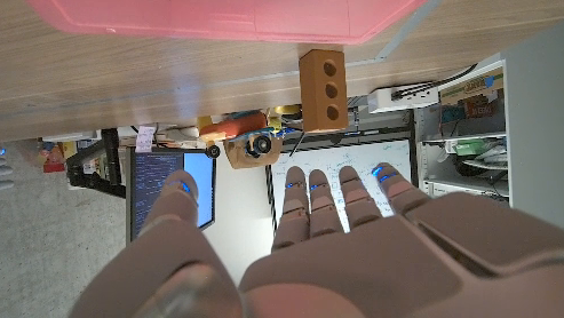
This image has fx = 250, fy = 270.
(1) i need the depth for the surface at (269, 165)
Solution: 2.22 m
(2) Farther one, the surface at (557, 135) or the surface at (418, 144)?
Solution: the surface at (418, 144)
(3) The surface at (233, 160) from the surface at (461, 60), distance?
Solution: 1.66 m
